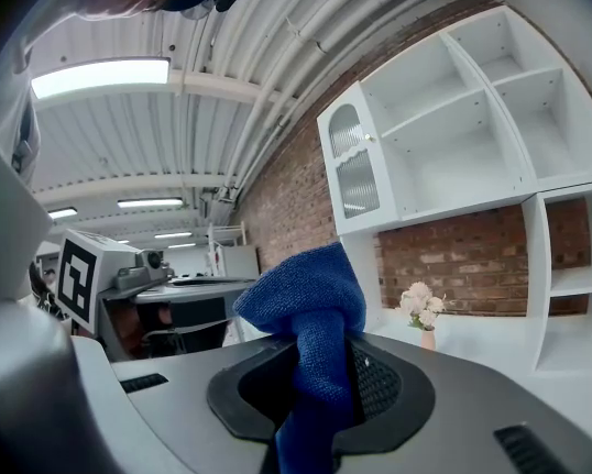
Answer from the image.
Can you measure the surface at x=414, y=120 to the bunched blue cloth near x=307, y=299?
63 cm

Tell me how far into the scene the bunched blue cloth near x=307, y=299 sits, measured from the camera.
8 cm

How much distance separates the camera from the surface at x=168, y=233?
405 cm

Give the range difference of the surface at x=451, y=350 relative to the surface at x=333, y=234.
-83 cm

